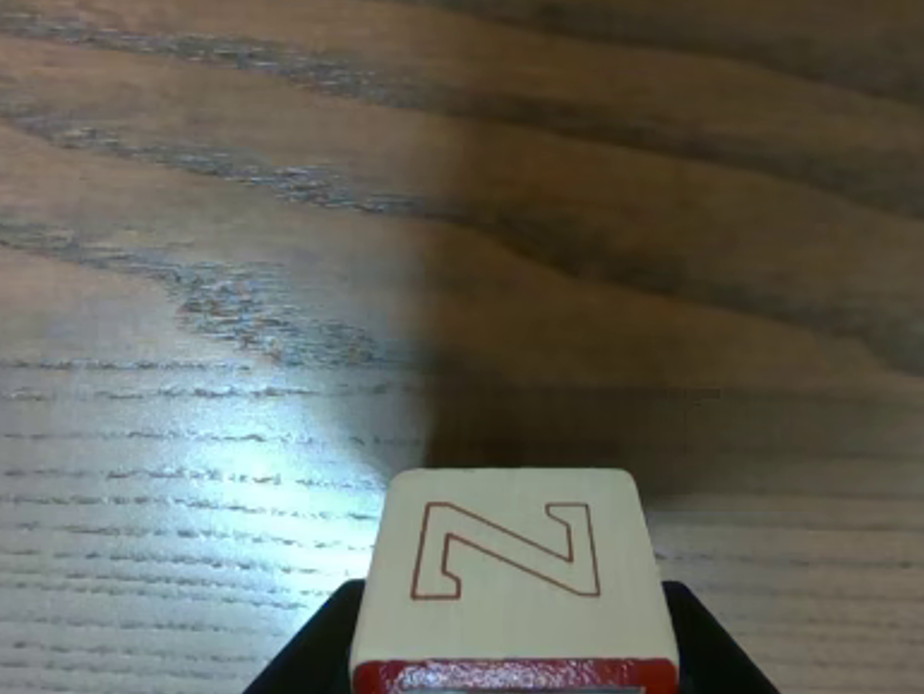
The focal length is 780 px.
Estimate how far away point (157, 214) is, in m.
0.10
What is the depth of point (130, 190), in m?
0.10
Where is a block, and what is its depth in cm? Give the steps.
Location: (514, 647)
Edge pixels: (358, 624), (670, 624)
Apparent span = 670 − 358 = 312 px
True span ≈ 2.9 cm
Depth = focal length × true span / apparent span = 780 × 2.9 / 312 = 7.2 cm
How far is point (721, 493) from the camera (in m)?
0.11
